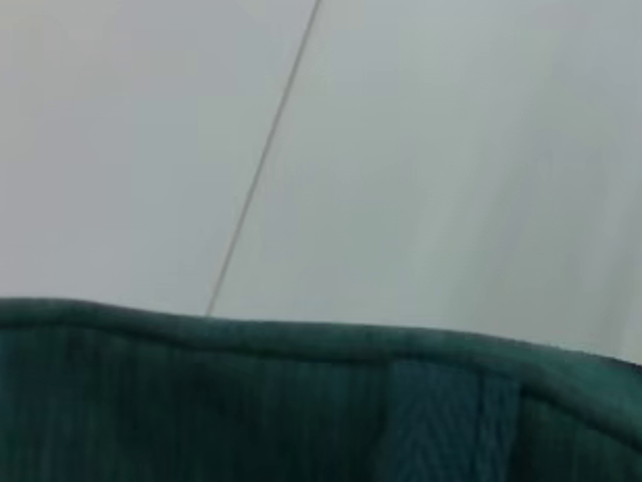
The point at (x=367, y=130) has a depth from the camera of 71.2 centimetres.
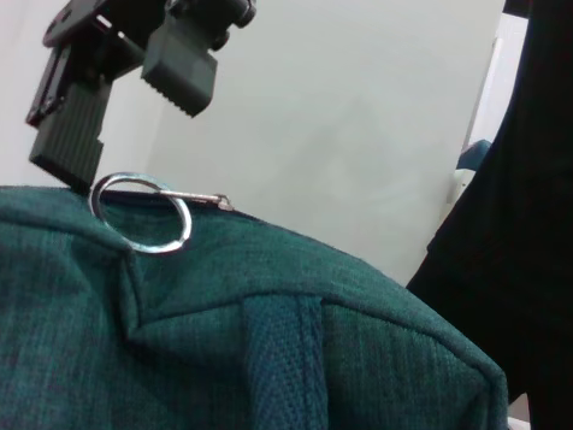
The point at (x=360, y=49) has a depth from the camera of 148.9 centimetres.
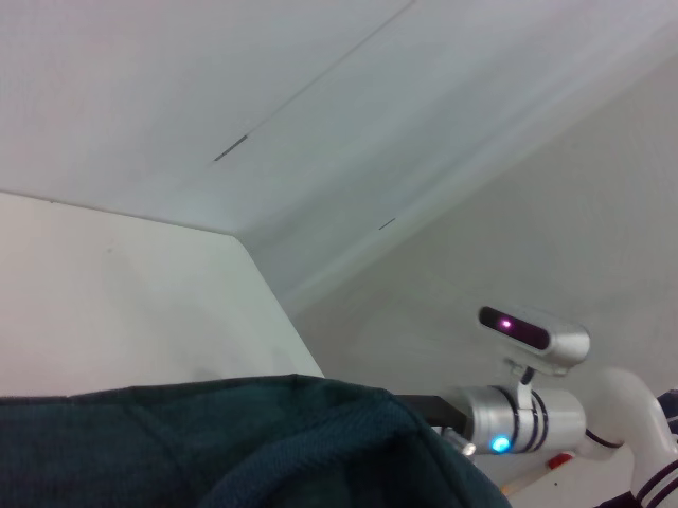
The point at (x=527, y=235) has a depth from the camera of 151.1 centimetres.
